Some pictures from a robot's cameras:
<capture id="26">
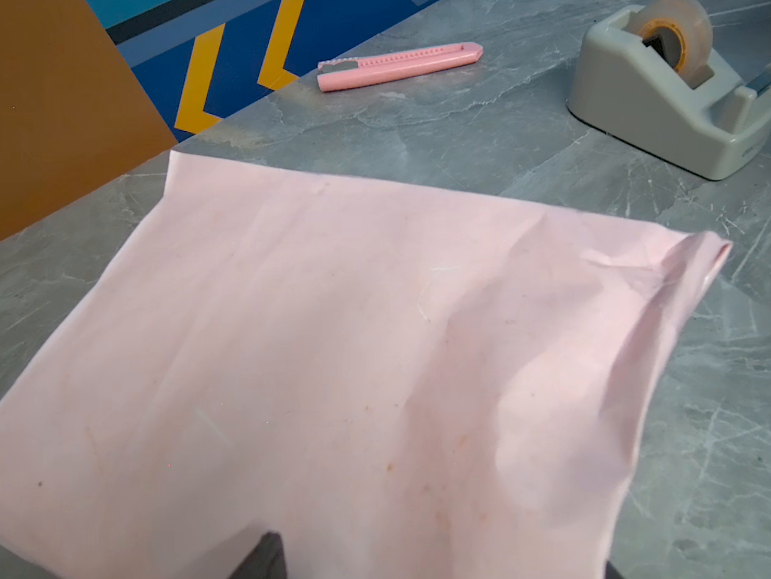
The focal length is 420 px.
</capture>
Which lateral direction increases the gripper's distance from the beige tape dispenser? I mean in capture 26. left
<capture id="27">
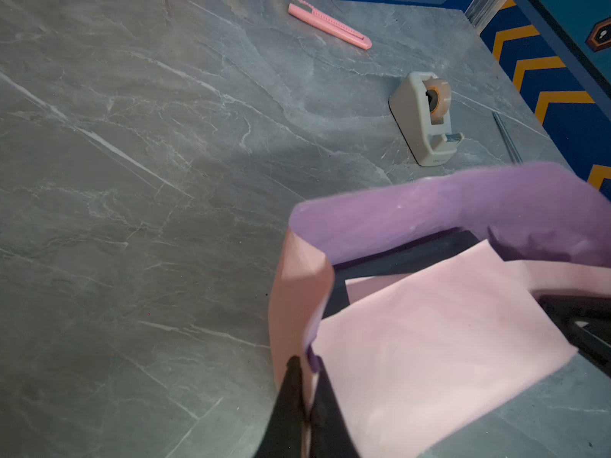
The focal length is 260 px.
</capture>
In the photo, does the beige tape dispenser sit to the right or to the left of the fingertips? right
